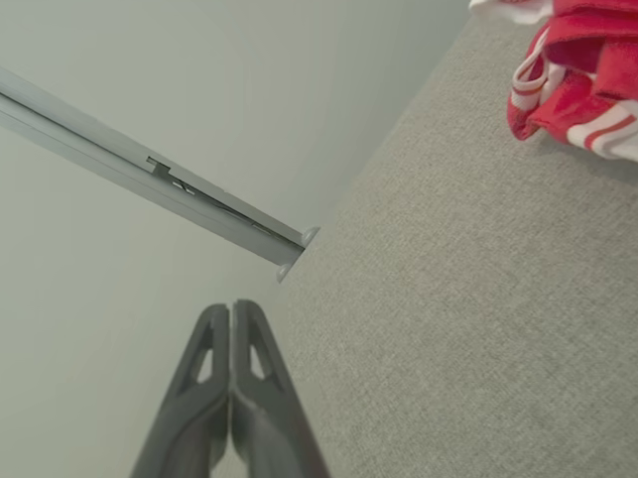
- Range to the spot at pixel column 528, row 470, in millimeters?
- 179 mm
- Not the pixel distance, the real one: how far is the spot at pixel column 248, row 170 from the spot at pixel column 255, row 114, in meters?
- 0.078 m
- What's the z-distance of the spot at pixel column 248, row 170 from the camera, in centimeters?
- 70.6 cm
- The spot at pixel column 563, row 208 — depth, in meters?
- 0.230 m
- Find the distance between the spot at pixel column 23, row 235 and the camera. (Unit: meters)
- 0.663 m
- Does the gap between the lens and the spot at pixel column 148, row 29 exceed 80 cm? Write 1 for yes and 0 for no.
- 0
